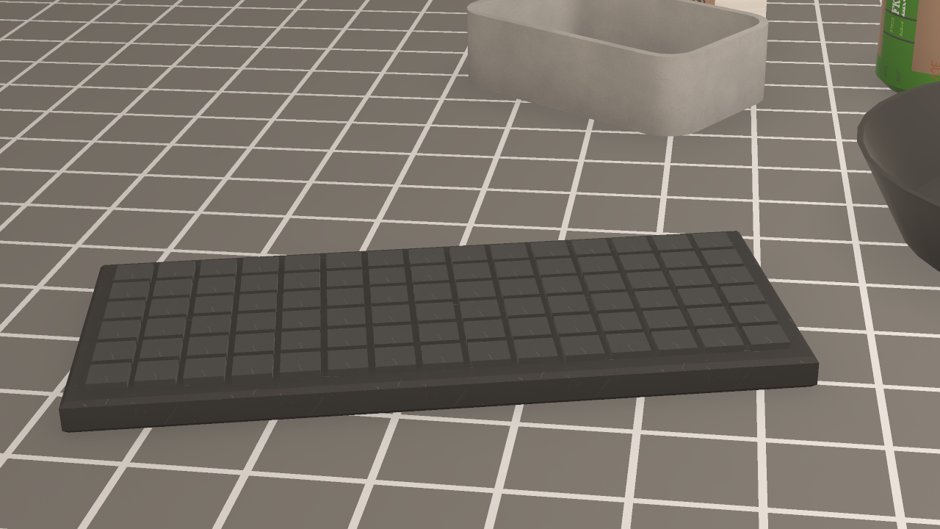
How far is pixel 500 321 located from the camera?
2.138 feet

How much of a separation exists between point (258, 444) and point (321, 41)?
0.530m

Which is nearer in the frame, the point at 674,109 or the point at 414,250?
the point at 414,250

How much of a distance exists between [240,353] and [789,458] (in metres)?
0.221

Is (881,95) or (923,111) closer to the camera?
(923,111)

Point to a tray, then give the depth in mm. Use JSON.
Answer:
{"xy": [620, 70], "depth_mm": 897}

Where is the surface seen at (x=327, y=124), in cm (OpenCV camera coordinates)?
(-8.5, -8.3, 92.5)

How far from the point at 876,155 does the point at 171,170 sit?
378 mm

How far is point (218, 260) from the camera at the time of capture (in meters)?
0.712

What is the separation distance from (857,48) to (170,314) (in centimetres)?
56.6

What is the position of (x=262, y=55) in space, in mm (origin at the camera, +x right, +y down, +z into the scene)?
(-140, -141, 1052)

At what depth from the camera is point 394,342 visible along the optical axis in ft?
2.087

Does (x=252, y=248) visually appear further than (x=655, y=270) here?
Yes

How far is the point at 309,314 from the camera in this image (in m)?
0.661

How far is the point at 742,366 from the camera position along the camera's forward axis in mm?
622

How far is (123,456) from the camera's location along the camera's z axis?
0.593 metres

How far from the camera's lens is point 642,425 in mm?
606

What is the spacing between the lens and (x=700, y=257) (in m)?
0.712
